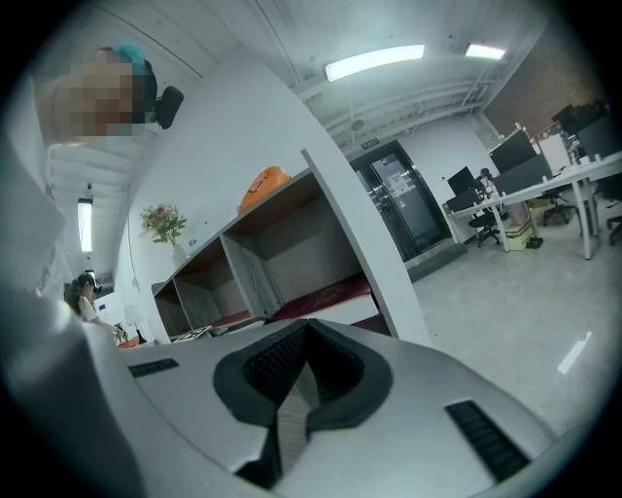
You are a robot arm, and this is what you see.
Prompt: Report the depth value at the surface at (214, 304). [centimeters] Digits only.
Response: 49.9

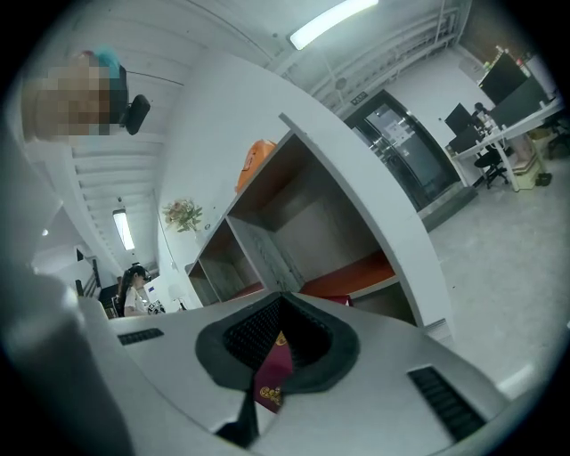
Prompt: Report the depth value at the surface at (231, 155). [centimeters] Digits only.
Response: 47.8

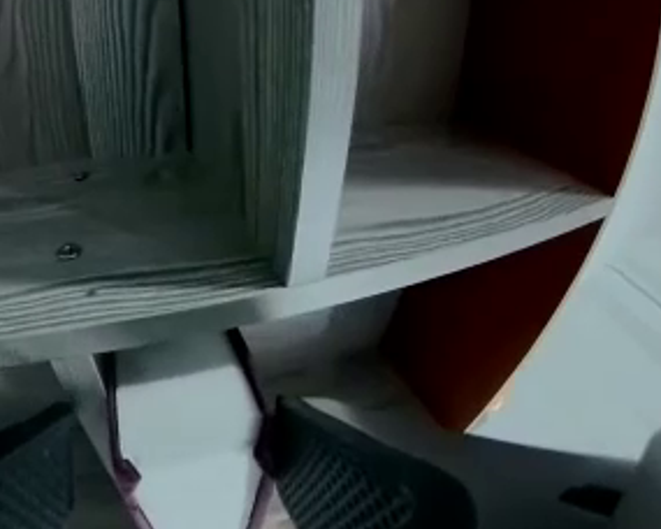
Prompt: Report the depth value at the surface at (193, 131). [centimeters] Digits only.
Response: 15.8

